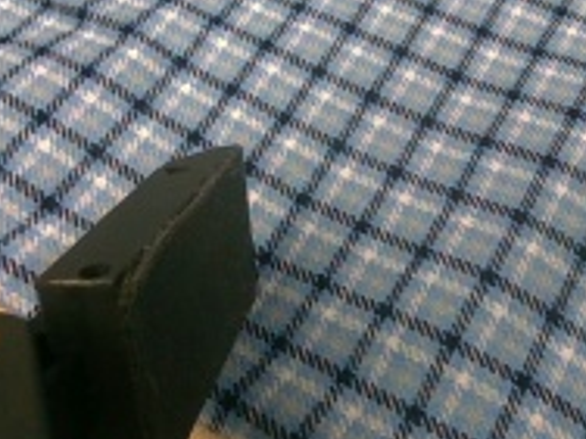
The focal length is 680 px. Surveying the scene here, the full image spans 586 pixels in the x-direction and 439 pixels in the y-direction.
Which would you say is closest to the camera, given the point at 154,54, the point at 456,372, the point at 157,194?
the point at 157,194

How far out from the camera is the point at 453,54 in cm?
16.4

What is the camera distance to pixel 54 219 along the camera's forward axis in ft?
0.549

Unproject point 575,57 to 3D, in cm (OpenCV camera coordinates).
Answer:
(6.9, -4.0, 15.5)

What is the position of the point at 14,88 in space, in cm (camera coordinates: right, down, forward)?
(-6.7, -3.3, 18.3)

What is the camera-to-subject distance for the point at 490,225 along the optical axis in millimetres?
141

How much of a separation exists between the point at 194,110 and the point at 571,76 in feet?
0.301

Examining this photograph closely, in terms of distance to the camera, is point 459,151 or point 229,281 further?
point 459,151

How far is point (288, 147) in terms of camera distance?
16.2cm

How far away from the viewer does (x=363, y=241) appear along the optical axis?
0.490 ft

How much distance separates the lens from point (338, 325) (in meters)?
0.143

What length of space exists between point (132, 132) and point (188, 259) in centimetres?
9.5

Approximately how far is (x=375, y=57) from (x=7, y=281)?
9.8 cm

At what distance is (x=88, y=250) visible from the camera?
7.8cm

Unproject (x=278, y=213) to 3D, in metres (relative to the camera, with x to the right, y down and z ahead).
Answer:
(-0.002, -0.002, 0.157)

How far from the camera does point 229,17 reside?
0.181 m

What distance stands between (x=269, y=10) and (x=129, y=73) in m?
0.038

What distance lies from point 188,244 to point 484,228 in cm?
7.7

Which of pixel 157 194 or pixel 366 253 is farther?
pixel 366 253

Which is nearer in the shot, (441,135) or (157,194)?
(157,194)

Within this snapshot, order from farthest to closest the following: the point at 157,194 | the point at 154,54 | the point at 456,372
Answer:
the point at 154,54
the point at 456,372
the point at 157,194

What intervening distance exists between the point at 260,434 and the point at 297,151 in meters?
0.063

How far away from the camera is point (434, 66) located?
0.536 ft
